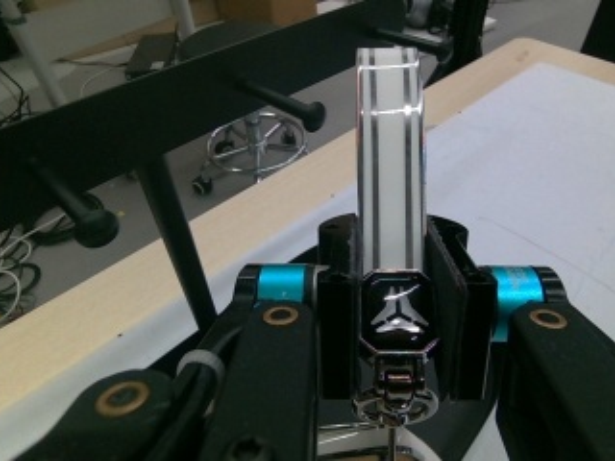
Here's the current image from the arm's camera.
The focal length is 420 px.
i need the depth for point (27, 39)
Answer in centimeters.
around 137 centimeters
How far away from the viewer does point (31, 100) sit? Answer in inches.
around 67 inches
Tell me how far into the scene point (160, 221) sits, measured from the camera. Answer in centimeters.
around 17 centimeters
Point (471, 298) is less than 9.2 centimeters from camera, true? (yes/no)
yes
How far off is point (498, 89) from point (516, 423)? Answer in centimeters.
around 53 centimeters
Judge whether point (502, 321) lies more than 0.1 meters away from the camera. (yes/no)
no
